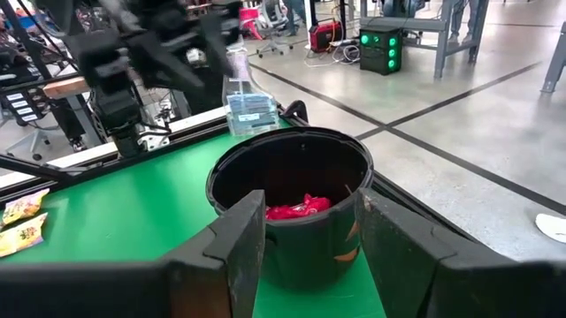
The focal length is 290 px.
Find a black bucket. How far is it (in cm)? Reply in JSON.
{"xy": [295, 162], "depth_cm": 39.7}
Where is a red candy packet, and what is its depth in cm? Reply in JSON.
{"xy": [292, 211], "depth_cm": 38.0}
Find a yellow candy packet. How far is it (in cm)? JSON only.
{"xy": [20, 238], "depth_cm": 46.4}
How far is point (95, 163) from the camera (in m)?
0.63
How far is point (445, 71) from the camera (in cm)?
306.9
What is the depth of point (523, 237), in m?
1.29
